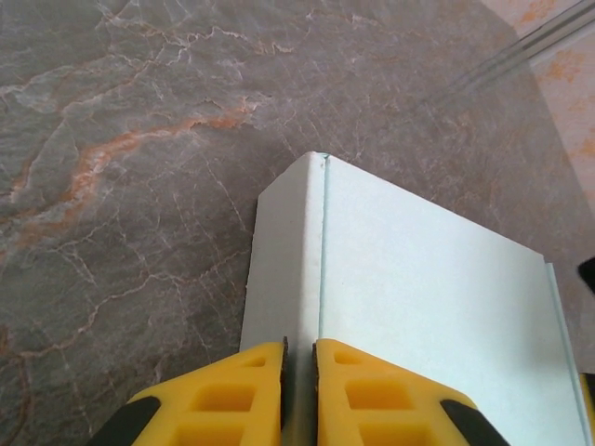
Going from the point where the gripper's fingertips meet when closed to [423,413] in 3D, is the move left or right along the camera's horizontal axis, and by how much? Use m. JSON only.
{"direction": "right", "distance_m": 0.020}

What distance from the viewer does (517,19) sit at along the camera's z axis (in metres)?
0.57

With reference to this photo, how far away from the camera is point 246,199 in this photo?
0.15 meters

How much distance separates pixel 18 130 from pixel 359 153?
155 mm

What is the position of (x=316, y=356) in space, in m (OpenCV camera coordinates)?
(0.005, 0.029, 0.081)

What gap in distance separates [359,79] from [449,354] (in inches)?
6.84

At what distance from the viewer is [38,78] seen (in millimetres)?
112

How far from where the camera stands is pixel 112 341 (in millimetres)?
103

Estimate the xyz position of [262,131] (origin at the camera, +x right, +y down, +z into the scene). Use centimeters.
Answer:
(-1.4, -4.2, 16.5)

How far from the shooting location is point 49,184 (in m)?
0.10

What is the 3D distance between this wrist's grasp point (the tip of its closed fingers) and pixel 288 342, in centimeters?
0.5

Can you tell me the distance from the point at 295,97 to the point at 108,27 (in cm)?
8.8

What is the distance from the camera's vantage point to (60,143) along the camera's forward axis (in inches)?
4.34

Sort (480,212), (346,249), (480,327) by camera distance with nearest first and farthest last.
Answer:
(346,249), (480,327), (480,212)

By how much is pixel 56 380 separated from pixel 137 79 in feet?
0.33

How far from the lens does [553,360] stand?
0.17m

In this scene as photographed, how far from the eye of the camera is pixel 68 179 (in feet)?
0.36

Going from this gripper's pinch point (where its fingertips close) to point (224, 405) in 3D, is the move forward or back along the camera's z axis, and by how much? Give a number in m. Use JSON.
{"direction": "back", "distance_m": 0.023}

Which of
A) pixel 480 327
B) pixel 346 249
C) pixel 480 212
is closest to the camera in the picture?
pixel 346 249

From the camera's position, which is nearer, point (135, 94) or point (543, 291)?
point (135, 94)

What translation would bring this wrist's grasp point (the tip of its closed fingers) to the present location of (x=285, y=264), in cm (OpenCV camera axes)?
(-0.3, -2.3, 1.6)

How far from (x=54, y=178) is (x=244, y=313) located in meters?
0.07

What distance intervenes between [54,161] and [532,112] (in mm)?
567

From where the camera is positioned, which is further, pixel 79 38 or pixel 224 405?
pixel 79 38

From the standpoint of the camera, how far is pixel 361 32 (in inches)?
9.99

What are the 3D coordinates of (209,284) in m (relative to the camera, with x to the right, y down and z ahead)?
(-0.029, 0.021, 0.127)

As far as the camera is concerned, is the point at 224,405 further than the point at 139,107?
No
